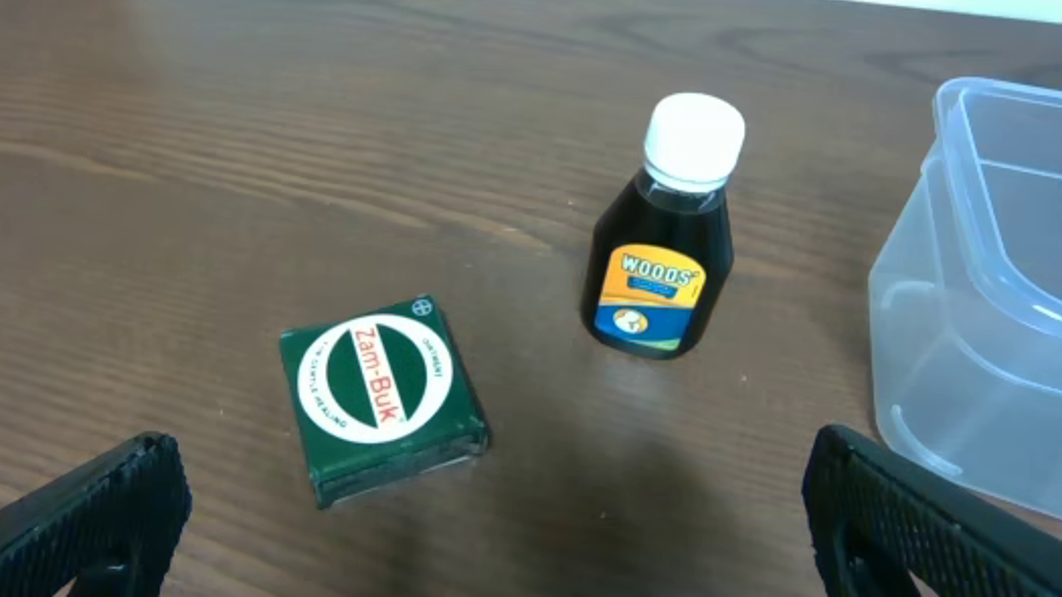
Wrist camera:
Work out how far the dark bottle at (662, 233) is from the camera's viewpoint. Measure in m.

Approximately 0.236 meters.

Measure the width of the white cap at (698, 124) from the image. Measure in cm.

2.9 centimeters, roughly.

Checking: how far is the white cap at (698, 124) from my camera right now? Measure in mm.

215 millimeters, roughly.

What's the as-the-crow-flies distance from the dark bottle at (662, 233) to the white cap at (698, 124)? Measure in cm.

Around 4.2 centimeters, point to point.

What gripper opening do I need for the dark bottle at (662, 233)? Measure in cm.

Looks like 4.6 centimeters.

